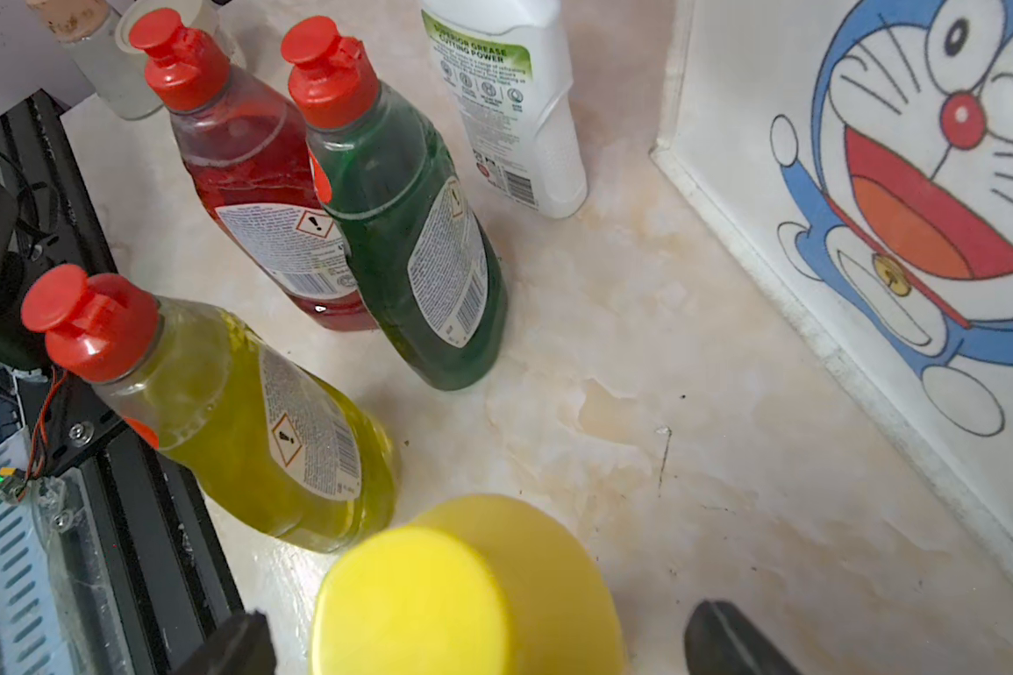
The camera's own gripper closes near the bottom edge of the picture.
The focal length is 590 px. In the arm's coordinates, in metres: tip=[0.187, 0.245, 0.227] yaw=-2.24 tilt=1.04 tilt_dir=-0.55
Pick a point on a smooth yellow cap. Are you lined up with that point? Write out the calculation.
Smooth yellow cap: at (411, 640)
Going straight down, the gripper lands at: (484, 644)
Error right in the image ≈ -0.005 m
Error up in the image ≈ -0.002 m
Image right, in the arm's axes = (cos(yaw), sin(yaw)) = (cos(-2.24), sin(-2.24)) = (-0.620, -0.784)
Image up, in the arm's axes = (-sin(yaw), cos(yaw)) = (0.784, -0.620)
Move = error right × image right + error up × image up = -0.005 × (-0.620, -0.784) + (-0.002) × (0.784, -0.620) = (0.002, 0.005) m
New position = tip + move = (0.187, 0.245) + (0.002, 0.005) = (0.189, 0.250) m
Distance to move = √(0.002² + 0.005²) = 0.005 m
Lined up (within 0.02 m)? 0.005 < 0.02, so yes
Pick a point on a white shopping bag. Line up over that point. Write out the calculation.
White shopping bag: at (1002, 124)
Going straight down, the gripper lands at: (484, 644)
Error right in the image ≈ 0.145 m
Error up in the image ≈ 0.128 m
Image right, in the arm's axes = (cos(yaw), sin(yaw)) = (cos(-2.24), sin(-2.24)) = (-0.620, -0.784)
Image up, in the arm's axes = (-sin(yaw), cos(yaw)) = (0.784, -0.620)
Move = error right × image right + error up × image up = 0.145 × (-0.620, -0.784) + 0.128 × (0.784, -0.620) = (0.010, -0.193) m
New position = tip + move = (0.187, 0.245) + (0.010, -0.193) = (0.197, 0.052) m
Distance to move = √(0.010² + (-0.193)²) = 0.193 m
Already lined up (within 0.02 m)? 0.193 ≥ 0.02, so no
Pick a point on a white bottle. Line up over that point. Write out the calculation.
White bottle: at (488, 1)
Going straight down, the gripper lands at: (484, 644)
Error right in the image ≈ -0.011 m
Error up in the image ≈ 0.250 m
Image right, in the arm's axes = (cos(yaw), sin(yaw)) = (cos(-2.24), sin(-2.24)) = (-0.620, -0.784)
Image up, in the arm's axes = (-sin(yaw), cos(yaw)) = (0.784, -0.620)
Move = error right × image right + error up × image up = -0.011 × (-0.620, -0.784) + 0.250 × (0.784, -0.620) = (0.203, -0.146) m
New position = tip + move = (0.187, 0.245) + (0.203, -0.146) = (0.390, 0.099) m
Distance to move = √(0.203² + (-0.146)²) = 0.250 m
Already lined up (within 0.02 m)? 0.250 ≥ 0.02, so no
